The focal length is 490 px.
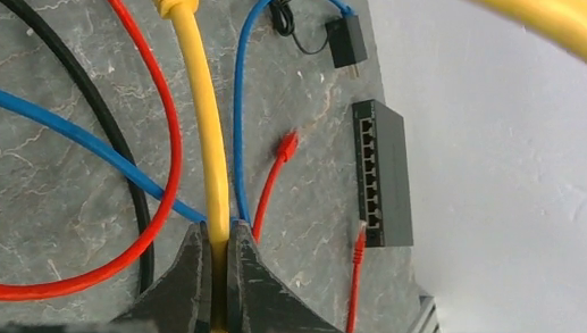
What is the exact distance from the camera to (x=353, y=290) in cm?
49.3

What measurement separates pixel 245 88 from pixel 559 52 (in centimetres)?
42.1

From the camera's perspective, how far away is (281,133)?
1.358ft

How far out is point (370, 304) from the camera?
53.8 centimetres

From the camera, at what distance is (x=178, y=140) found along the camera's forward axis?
0.254 m

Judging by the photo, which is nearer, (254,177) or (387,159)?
(254,177)

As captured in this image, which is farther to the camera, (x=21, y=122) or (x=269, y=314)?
(x=21, y=122)

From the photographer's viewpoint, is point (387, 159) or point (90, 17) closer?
point (90, 17)

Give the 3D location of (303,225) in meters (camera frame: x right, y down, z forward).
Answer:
(0.007, 0.051, 0.426)

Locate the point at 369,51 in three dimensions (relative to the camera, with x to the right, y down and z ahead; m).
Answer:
(0.091, -0.142, 0.628)

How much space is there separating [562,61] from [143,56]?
0.526m

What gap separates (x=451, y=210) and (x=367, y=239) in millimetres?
214

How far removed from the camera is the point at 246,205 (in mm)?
348

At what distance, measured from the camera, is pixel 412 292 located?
26.25 inches

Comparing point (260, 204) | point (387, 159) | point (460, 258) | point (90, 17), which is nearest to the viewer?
point (90, 17)

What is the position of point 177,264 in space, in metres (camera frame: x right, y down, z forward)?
(-0.026, 0.022, 0.108)

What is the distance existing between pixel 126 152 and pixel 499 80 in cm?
52.4

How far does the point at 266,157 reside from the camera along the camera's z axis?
0.387 meters

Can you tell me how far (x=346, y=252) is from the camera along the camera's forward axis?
0.499m

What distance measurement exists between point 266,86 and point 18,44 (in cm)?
21.6

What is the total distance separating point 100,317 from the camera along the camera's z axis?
0.232m

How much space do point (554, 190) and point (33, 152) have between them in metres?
0.613

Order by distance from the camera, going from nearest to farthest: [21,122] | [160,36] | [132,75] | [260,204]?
[21,122], [132,75], [160,36], [260,204]
